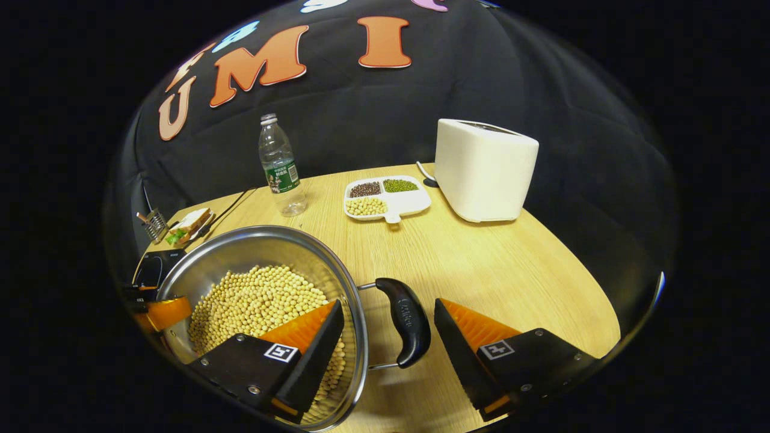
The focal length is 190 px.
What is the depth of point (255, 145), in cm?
46.0
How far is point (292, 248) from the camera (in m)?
0.182
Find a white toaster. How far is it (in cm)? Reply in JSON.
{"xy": [485, 154], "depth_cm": 20.4}
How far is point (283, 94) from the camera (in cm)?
38.1
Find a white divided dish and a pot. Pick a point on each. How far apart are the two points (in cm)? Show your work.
White divided dish: at (407, 202), depth ≈ 31.5 cm
Pot: at (263, 245), depth ≈ 19.1 cm
Gap in the image plane ≈ 19.2 cm
Depth gap = 31.5 - 19.1 = 12.4 cm
Distance = sqrt(gap in the image plane^2 + depth gap^2) = sqrt(19.2^2 + 12.4^2) = 22.9 cm
